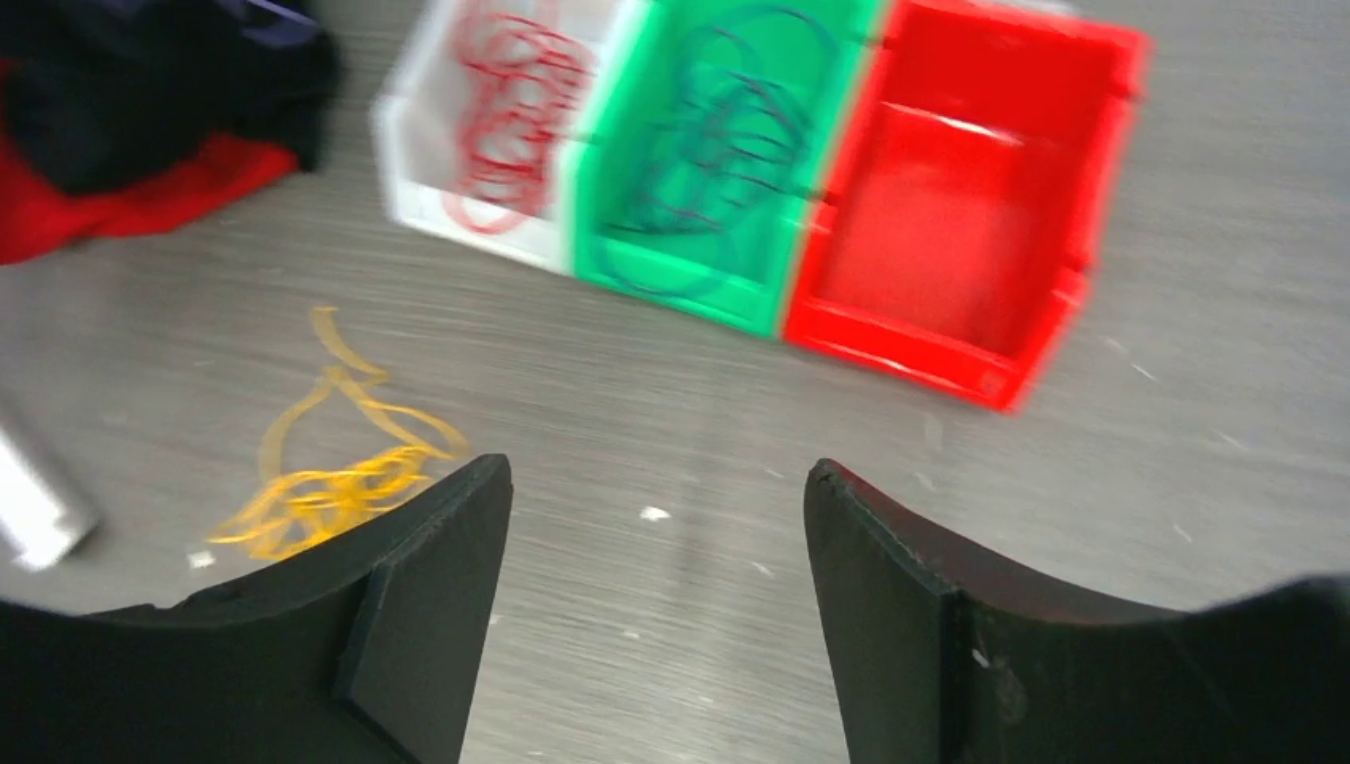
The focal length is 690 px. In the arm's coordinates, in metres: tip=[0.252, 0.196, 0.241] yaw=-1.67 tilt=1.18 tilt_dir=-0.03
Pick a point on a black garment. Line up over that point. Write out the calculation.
Black garment: pixel (142, 75)
Going straight down, the gripper lands at: (740, 551)
Gap right in the image ≈ -0.312 m
Gap up in the image ≈ 0.254 m
Image right, in the arm's axes = (cos(yaw), sin(yaw)) = (cos(-1.67), sin(-1.67)) = (-0.099, -0.995)
Image up, in the arm's axes = (-sin(yaw), cos(yaw)) = (0.995, -0.099)
Move = gap right · image right + gap up · image up = -0.312 · (-0.099, -0.995) + 0.254 · (0.995, -0.099) = (0.284, 0.285) m
Goal = tip + move = (0.252, 0.196) + (0.284, 0.285) = (0.536, 0.481) m
Distance to move = √(0.284² + 0.285²) = 0.402 m
Lined up to begin with (within 0.02 m)? 0.402 ≥ 0.02, so no
